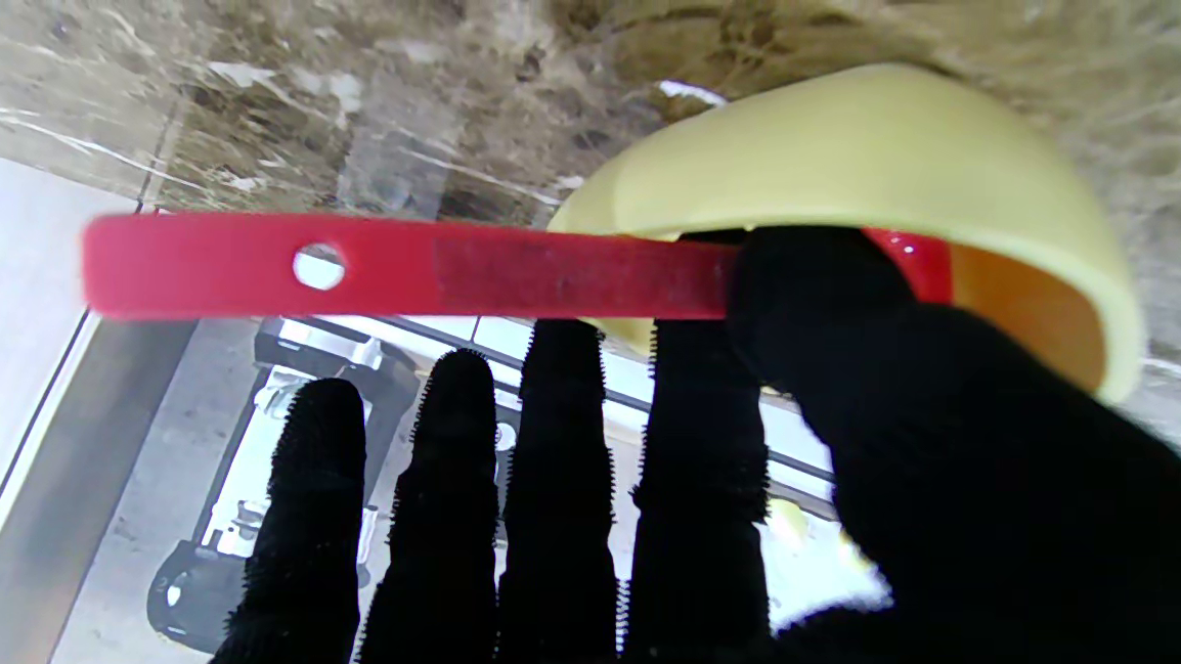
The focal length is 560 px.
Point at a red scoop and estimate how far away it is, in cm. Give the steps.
Location: (407, 267)
Opposite edges: (409, 221), (409, 314)
Span in pixels = 314 − 221 = 93 px
Actual span ≈ 1.3 cm
Distance from the camera = focal length × actual span / span in pixels = 560 × 1.3 / 93 = 7.8 cm
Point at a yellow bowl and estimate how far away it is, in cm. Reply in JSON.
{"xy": [836, 173], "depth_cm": 7.6}
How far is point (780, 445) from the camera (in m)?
0.46
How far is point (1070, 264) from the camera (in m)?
0.08
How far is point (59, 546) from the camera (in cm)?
34.6
